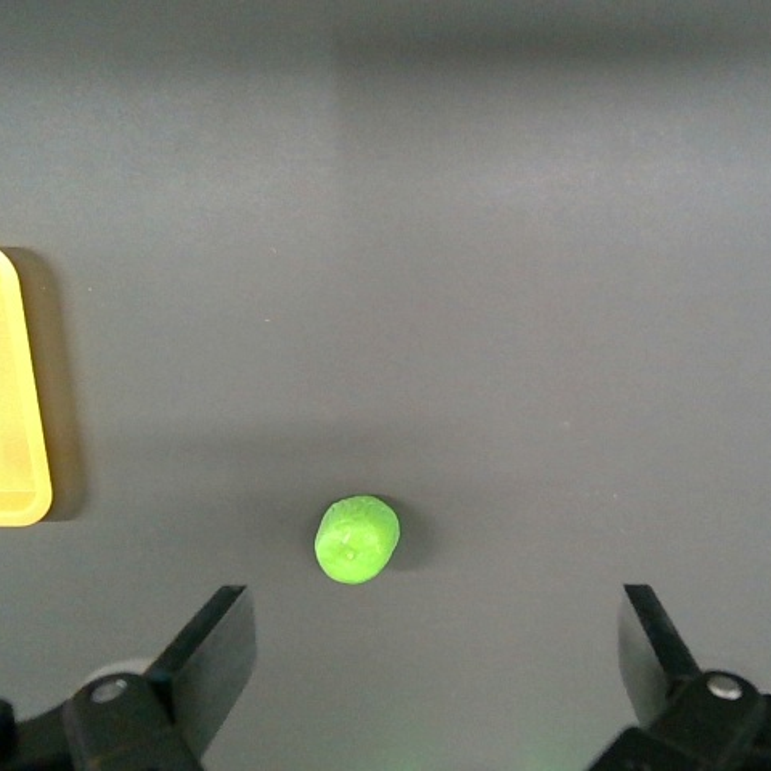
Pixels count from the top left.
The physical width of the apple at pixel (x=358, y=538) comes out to 7 centimeters.
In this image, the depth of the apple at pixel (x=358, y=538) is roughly 54 centimeters.
